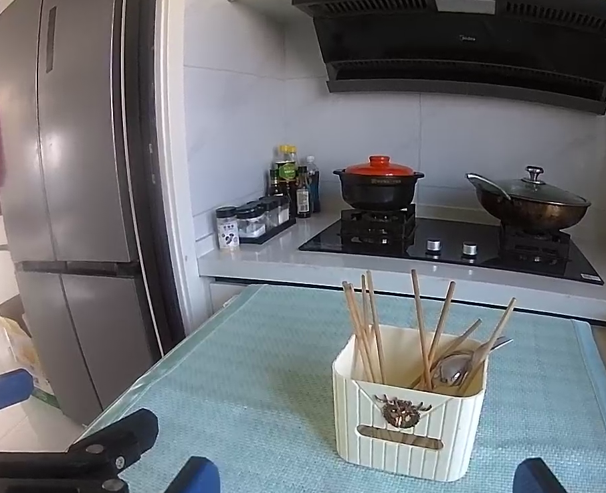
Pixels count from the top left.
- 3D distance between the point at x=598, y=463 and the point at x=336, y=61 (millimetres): 1233
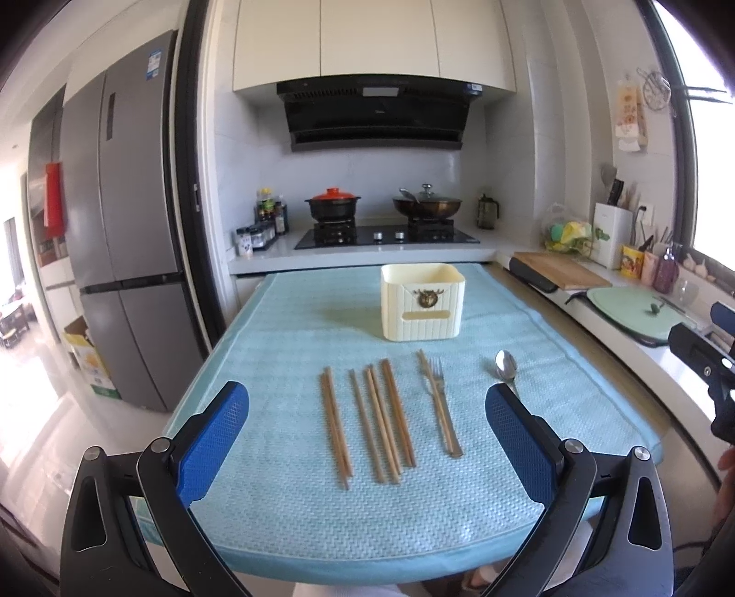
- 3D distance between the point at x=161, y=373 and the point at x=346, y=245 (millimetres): 1097
